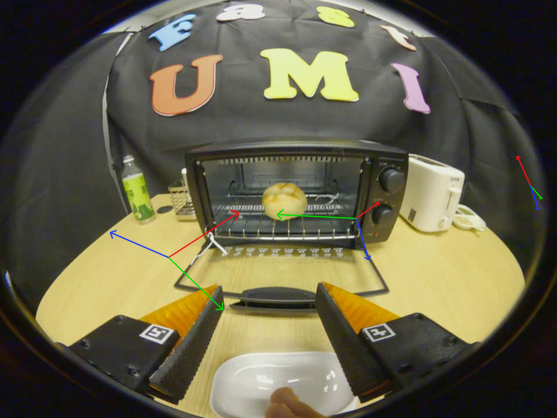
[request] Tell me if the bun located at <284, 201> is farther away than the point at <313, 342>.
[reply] Yes
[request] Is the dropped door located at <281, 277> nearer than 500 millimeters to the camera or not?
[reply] Yes
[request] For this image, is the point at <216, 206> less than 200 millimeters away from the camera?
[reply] No
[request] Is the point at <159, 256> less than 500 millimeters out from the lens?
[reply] Yes
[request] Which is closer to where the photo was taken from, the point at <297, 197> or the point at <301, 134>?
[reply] The point at <297, 197>
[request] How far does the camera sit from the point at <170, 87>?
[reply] About 500 millimeters
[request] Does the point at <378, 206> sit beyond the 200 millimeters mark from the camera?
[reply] Yes
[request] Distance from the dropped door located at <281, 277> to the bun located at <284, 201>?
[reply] About 125 millimeters
